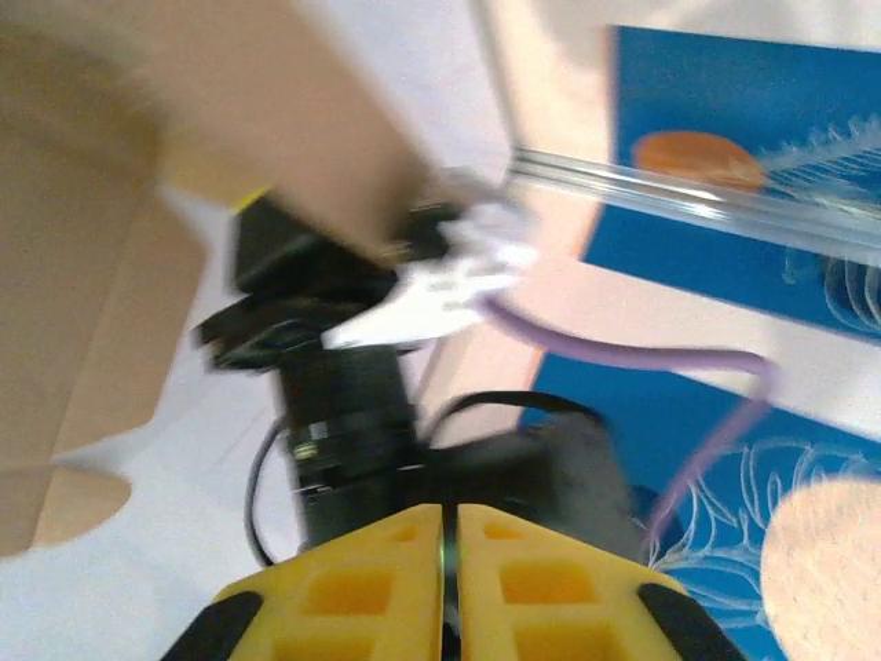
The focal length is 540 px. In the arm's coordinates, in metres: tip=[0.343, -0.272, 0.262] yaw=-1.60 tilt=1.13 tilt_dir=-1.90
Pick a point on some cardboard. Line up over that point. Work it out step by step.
Cardboard: pixel (83, 274)
Spot straight below the gripper: left of the picture
Gap right in the picture ≈ 0.075 m
Gap up in the picture ≈ -0.067 m
Picture right, in the arm's axes = (cos(yaw), sin(yaw)) = (cos(-1.60), sin(-1.60)) = (-0.029, -1.000)
Picture up, in the arm's axes = (-sin(yaw), cos(yaw)) = (1.000, -0.029)
Move = gap right × picture right + gap up × picture up = 0.075 × (-0.029, -1.000) + (-0.067) × (1.000, -0.029) = (-0.069, -0.073) m
Target = tip + move = (0.343, -0.272) + (-0.069, -0.073) = (0.274, -0.345) m
Length of the move = √((-0.069)² + (-0.073)²) = 0.100 m
Lined up before moving (within 0.02 m)? 0.100 ≥ 0.02, so no
